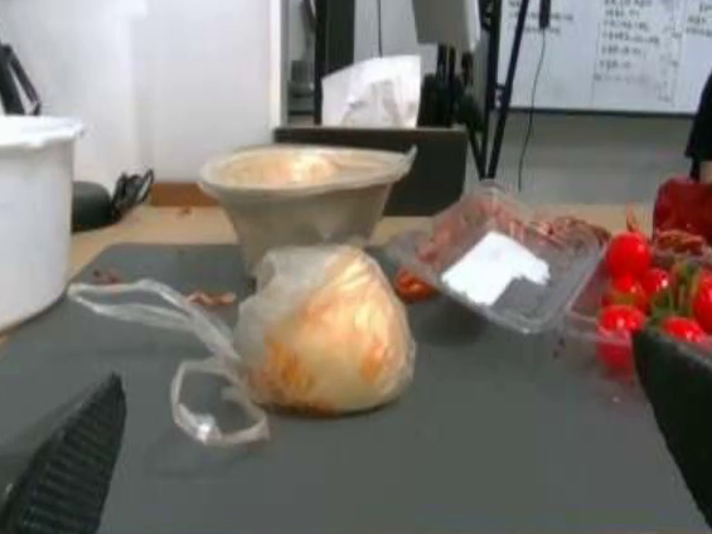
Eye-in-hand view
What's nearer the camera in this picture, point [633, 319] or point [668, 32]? point [633, 319]
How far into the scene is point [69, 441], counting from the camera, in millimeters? 93
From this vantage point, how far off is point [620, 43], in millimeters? 2618
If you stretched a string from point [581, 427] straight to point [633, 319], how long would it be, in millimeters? 77
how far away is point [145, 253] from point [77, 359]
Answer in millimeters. 215
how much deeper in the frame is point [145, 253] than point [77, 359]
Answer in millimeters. 207
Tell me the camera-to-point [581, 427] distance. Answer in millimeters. 293
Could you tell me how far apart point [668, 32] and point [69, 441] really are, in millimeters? 2951
